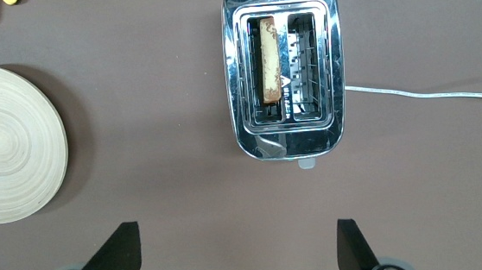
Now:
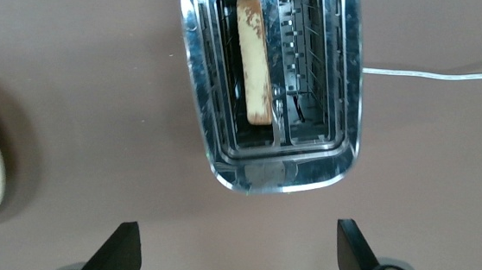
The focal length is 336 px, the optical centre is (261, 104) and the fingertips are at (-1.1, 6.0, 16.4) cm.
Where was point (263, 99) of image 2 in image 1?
[276, 78]
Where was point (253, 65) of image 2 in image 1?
[269, 55]
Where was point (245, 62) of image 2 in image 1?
[264, 53]
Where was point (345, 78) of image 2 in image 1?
[331, 74]
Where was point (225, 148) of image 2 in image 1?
[247, 123]
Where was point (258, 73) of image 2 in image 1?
[273, 60]
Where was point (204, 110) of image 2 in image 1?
[234, 93]
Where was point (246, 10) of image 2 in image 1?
[266, 23]
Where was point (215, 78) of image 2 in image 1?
[243, 73]
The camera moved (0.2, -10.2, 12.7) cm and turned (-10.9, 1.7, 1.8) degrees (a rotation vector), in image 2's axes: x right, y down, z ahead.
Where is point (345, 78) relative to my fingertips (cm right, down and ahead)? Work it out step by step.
In image 1: (331, 74)
Lens distortion: small
Without the rotation = (331, 74) rotated by (10.9, -1.7, -1.8) degrees = (321, 6)
Disparity in y = 6 - 78 = -72 px
Pixels from centre = 6 - 104 = -98 px
Depth = (focal length · move down - pixels from centre · move ahead) / disparity = (336 · (-10.2) - (-98) · 12.7) / (-72) = (-3427.2 - (-1244.6)) / (-72) = -2182.6 / (-72) = 30.3 cm
Right of the camera = (x - centre x) · depth / focal length = (345 - 261) · 30.3 / 336 = 7.6 cm
Down from the camera = (y - centre y) · depth / focal length = (78 - 104) · 30.3 / 336 = -2.3 cm
From the fingertips = (right, down, depth) - fingertips = (7.6, -2.3, 30.3) - (-1.1, 6.0, 16.4) = (8.7, -8.3, 13.9) cm
Is that point where the fingertips would close? no
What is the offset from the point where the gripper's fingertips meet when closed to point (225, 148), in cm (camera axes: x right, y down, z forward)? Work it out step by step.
In image 1: (247, 123)
Lens distortion: small
Without the rotation = (247, 123) rotated by (10.9, -1.7, -1.8) degrees = (236, 59)
Disparity in y = 59 - 148 = -89 px
Pixels from centre = 59 - 104 = -45 px
Depth = (focal length · move down - pixels from centre · move ahead) / disparity = (336 · (-10.2) - (-45) · 12.7) / (-89) = (-3427.2 - (-571.5)) / (-89) = -2855.7 / (-89) = 32.1 cm
Right of the camera = (x - centre x) · depth / focal length = (225 - 261) · 32.1 / 336 = -3.4 cm
Down from the camera = (y - centre y) · depth / focal length = (148 - 104) · 32.1 / 336 = 4.2 cm
From the fingertips = (right, down, depth) - fingertips = (-3.4, 4.2, 32.1) - (-1.1, 6.0, 16.4) = (-2.3, -1.8, 15.7) cm
Is that point where the fingertips would close? no
